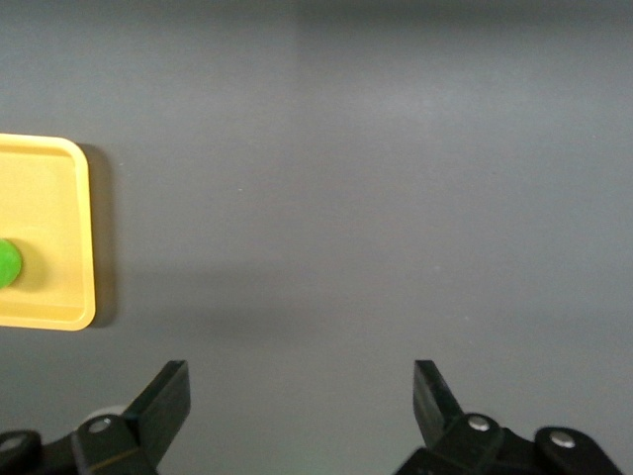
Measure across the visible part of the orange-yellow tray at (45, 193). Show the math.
Actual size ≈ 26.7 cm
Edge pixels: (47, 138), (47, 328)
Size in the image = 328 − 138 = 190 px
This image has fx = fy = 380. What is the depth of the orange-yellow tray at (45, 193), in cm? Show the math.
Depth = focal length × actual size ÷ size in the image = 380 × 26.7 ÷ 190 = 53.4 cm
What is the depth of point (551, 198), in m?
0.508
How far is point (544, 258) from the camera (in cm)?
52.5
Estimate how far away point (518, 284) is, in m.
0.533
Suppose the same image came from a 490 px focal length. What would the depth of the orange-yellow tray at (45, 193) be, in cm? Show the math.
Depth = focal length × actual size ÷ size in the image = 490 × 26.7 ÷ 190 = 68.9 cm
